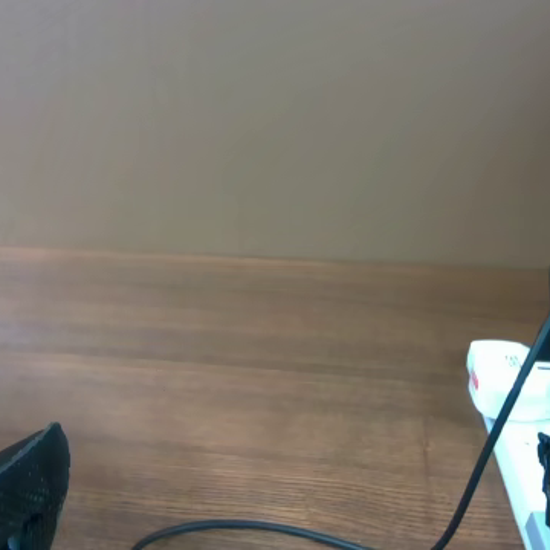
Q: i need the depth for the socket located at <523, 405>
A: 336 millimetres
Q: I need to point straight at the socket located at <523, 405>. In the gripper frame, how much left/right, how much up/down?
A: Right 145 millimetres and down 150 millimetres
